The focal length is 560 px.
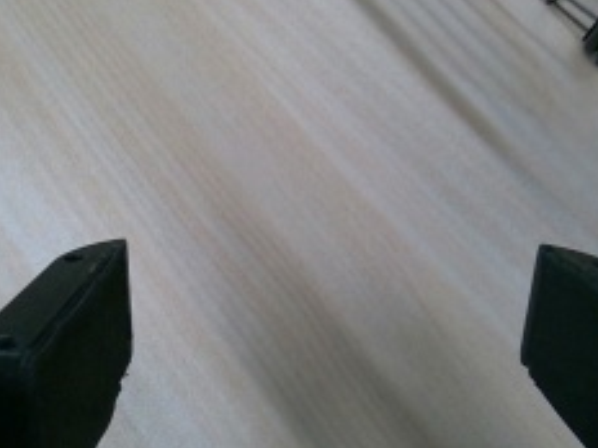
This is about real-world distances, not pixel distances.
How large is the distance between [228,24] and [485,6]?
7.0 cm

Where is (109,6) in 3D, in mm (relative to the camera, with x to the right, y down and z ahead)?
(-55, -63, 161)

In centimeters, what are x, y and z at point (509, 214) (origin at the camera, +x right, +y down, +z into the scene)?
(5.3, -0.2, 14.3)

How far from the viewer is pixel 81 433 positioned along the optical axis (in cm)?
7.5

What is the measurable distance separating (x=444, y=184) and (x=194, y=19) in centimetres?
8.3

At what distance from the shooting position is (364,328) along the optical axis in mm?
140

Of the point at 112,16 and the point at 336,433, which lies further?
the point at 112,16

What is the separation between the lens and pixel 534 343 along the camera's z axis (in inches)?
3.78

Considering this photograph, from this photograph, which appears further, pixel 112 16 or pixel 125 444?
pixel 112 16

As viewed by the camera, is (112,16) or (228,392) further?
(112,16)

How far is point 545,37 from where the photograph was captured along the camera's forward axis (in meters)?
0.151

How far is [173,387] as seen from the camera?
0.139m

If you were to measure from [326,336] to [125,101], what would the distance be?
85 mm

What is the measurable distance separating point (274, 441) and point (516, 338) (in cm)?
6.4

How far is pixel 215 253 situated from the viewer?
5.72 inches

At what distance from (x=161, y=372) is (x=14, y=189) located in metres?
0.066

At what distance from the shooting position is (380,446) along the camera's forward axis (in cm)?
13.4

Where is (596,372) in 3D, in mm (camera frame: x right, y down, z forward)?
(42, 21, 80)

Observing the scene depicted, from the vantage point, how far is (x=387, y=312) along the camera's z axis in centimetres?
14.0

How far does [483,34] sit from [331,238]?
0.224 feet

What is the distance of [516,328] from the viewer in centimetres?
13.8
